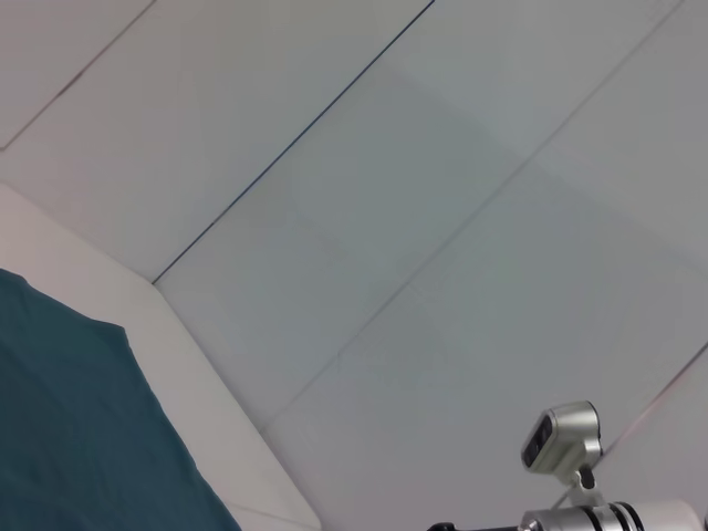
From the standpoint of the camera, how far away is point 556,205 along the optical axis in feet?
3.33

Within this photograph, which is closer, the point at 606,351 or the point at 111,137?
the point at 606,351

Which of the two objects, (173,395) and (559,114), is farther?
(559,114)

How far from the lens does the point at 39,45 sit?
2.945 feet

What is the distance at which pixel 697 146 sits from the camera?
3.139ft

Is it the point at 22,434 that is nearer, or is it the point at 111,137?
the point at 22,434

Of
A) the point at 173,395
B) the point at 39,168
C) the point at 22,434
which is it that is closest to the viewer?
the point at 22,434

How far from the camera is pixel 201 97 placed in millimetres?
1093

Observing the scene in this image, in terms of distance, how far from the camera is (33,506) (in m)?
0.45

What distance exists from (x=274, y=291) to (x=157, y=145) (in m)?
0.31

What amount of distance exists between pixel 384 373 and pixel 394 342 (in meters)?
0.05

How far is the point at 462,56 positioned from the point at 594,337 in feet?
1.82

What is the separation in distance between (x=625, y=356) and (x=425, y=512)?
33.5cm

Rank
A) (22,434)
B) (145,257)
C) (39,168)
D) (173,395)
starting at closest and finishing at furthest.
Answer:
(22,434), (173,395), (39,168), (145,257)

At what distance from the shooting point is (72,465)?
532 millimetres

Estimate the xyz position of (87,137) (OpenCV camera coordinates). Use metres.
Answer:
(-0.389, -0.200, 1.021)

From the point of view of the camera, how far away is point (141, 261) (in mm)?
1224

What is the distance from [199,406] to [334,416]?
218 mm

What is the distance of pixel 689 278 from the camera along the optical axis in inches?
35.03

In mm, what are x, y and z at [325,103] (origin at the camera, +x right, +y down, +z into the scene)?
(-40, -310, 1249)

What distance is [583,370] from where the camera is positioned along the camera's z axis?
90.2cm

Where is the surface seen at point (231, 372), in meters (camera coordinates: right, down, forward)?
(-0.195, 0.172, 1.140)

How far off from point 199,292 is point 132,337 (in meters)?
0.32
